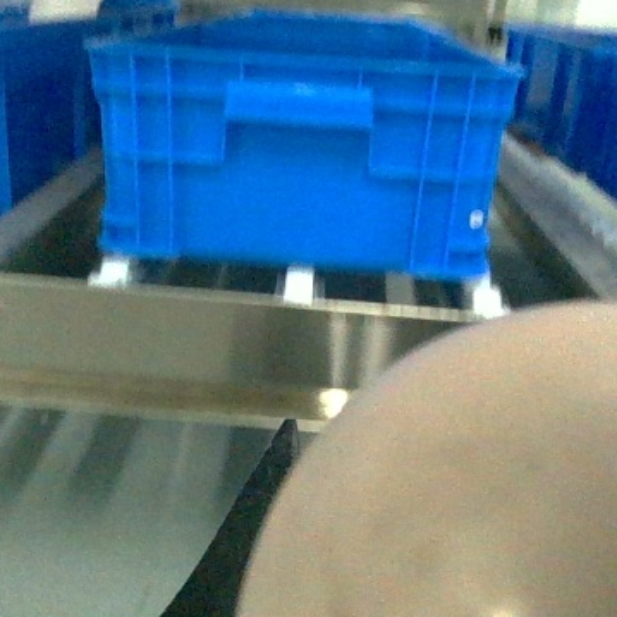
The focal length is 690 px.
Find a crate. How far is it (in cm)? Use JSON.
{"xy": [274, 138], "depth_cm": 50.1}
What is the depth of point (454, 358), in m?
0.083
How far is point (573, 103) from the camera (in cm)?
92.1
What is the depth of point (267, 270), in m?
0.557
